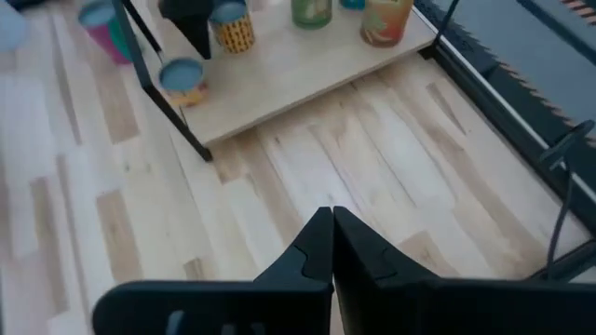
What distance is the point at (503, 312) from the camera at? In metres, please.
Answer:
0.035m
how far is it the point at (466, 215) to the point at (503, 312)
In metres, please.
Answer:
0.421m
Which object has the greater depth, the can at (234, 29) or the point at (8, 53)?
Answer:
The point at (8, 53)
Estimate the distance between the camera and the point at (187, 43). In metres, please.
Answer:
0.493m
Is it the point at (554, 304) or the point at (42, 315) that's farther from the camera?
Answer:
The point at (42, 315)
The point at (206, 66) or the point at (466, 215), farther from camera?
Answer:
The point at (206, 66)
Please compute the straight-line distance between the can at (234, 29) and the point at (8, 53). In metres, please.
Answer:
0.474m
